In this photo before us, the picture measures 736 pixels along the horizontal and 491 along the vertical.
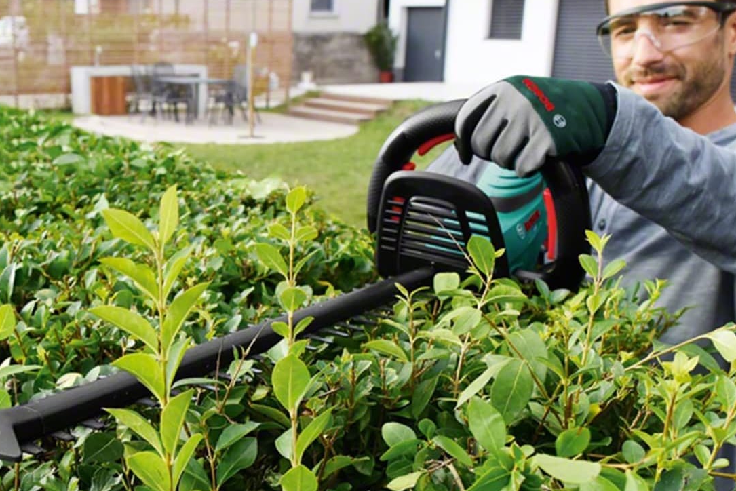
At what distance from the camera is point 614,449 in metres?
1.03

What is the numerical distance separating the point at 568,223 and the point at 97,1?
65.1 feet

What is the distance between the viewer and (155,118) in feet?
60.0

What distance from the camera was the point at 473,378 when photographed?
3.46ft

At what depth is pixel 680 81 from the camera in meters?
2.39

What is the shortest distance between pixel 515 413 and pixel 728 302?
145cm

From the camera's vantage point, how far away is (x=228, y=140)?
15.6 m

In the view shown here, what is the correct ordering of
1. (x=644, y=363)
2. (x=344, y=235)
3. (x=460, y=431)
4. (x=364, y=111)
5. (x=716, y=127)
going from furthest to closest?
(x=364, y=111), (x=716, y=127), (x=344, y=235), (x=644, y=363), (x=460, y=431)

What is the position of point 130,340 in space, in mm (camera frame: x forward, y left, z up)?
(1268, 359, -144)

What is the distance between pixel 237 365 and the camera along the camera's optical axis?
36.9 inches

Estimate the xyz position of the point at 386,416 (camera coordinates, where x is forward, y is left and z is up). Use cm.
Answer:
(102, -2, -20)

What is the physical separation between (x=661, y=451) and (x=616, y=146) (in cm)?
74

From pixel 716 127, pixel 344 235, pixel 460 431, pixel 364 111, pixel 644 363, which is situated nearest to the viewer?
pixel 460 431

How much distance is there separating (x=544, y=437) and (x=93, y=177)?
1.87 meters

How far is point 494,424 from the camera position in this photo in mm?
697

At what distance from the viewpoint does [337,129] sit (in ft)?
57.3

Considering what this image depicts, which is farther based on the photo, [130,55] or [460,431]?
[130,55]

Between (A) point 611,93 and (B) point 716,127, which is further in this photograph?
(B) point 716,127

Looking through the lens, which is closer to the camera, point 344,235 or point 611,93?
point 611,93

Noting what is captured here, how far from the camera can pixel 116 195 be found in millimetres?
2401

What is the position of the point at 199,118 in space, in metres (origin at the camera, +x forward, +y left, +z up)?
(18.67, 3.74, 2.83)

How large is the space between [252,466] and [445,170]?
4.53 feet

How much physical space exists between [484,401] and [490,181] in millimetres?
1012
